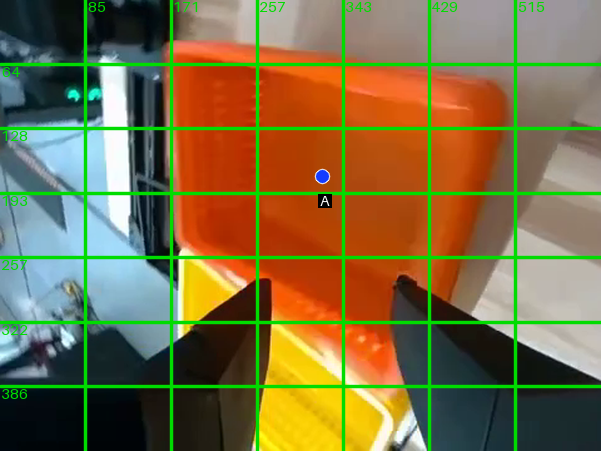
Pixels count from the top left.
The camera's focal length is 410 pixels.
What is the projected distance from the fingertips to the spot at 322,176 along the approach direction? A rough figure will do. 13 cm
